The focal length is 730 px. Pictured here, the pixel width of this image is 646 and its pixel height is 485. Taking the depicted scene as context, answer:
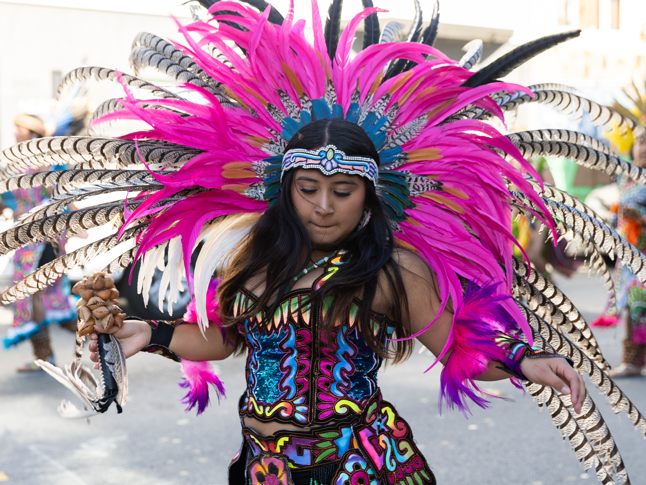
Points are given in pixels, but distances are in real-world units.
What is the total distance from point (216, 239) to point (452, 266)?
0.71 metres

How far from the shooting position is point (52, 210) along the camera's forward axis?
2.21 meters

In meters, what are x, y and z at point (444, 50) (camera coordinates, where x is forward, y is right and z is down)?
(16.26, 2.73, -4.31)

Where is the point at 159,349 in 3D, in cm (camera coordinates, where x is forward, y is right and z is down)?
(216, -49, 32)

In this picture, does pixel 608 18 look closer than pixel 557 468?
No

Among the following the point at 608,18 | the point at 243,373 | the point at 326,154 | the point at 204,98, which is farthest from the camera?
the point at 608,18

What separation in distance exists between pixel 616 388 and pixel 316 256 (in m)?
1.01

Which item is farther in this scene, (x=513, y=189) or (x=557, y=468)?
(x=557, y=468)

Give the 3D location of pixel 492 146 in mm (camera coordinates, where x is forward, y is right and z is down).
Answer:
(2220, 519, -295)

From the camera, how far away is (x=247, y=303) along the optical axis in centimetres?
204

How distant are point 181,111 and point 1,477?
8.85 feet

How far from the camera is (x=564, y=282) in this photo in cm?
1102

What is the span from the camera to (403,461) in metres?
1.99

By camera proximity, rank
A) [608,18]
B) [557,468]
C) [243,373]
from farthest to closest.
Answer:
[608,18]
[243,373]
[557,468]

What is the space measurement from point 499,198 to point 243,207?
0.79 metres

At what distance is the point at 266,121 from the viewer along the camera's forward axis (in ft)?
7.28

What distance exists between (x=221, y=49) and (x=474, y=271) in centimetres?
104

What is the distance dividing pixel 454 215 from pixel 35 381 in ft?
15.6

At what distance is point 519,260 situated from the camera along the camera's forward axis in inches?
91.4

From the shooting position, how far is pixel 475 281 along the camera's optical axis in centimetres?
210

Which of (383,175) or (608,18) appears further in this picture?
(608,18)

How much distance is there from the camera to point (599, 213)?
11.4 m

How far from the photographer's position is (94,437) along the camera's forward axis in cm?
461
